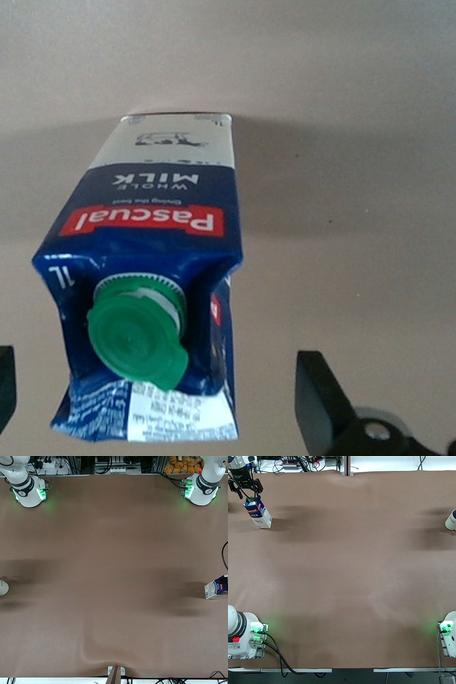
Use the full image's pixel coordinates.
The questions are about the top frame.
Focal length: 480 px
Measured in the wrist cam image, the milk at (149,302)'s vertical distance from the end effector's aim line is 3.2 centimeters up.
In this image, the depth of the milk at (149,302) is roughly 14.2 centimeters.
